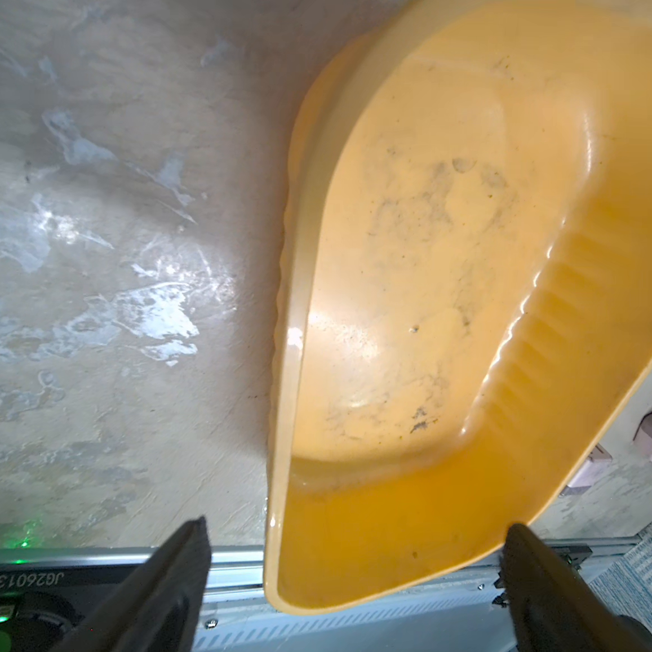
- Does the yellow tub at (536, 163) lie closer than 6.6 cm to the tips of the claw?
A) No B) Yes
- A) No
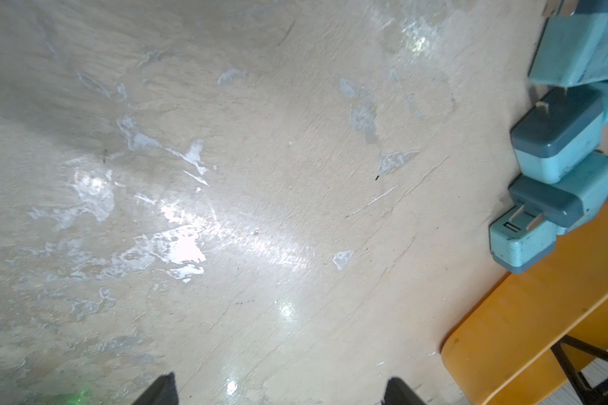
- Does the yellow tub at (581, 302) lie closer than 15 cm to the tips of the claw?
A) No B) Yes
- A) No
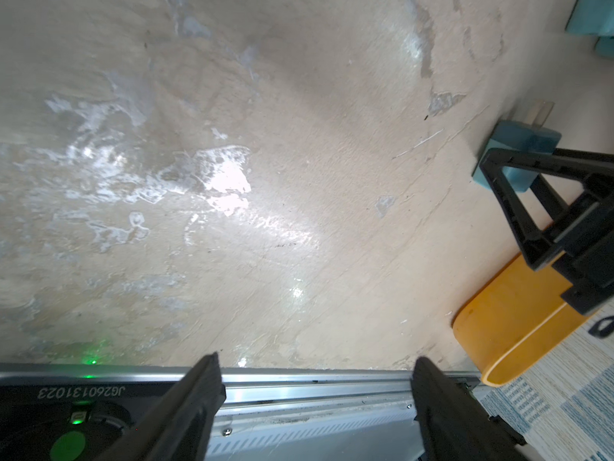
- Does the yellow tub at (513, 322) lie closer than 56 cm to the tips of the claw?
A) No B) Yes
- B) Yes
